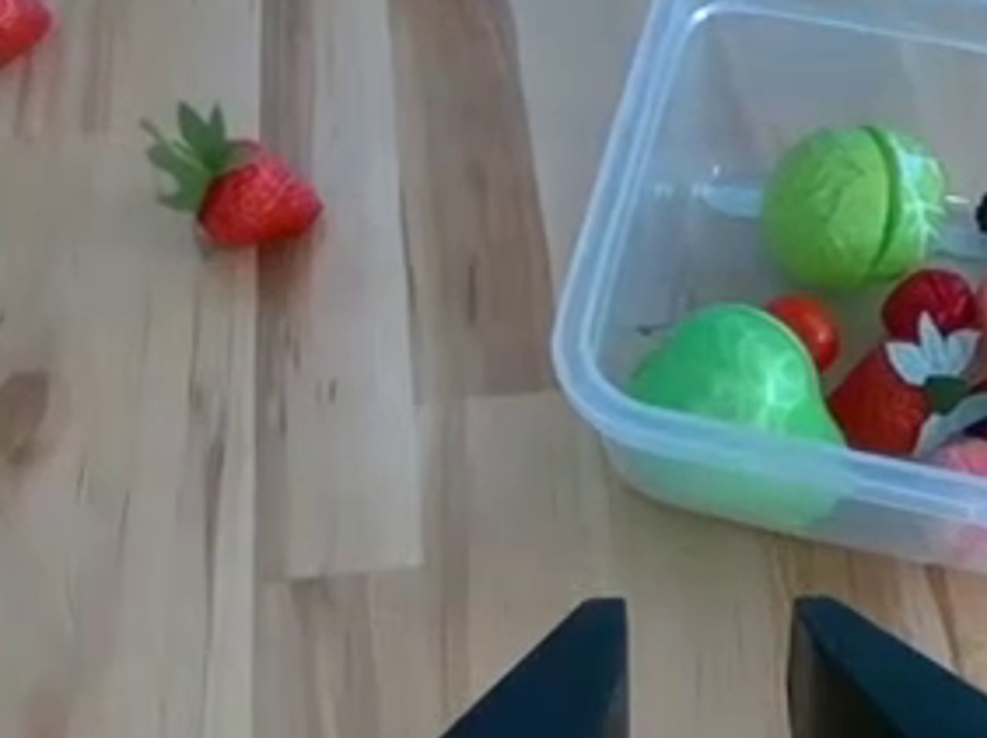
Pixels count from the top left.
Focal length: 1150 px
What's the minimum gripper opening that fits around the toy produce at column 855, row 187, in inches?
2.0 in.
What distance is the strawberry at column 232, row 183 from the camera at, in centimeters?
32.9 cm.
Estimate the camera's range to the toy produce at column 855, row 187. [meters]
0.315 m.
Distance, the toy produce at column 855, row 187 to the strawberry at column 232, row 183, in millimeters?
177 mm.
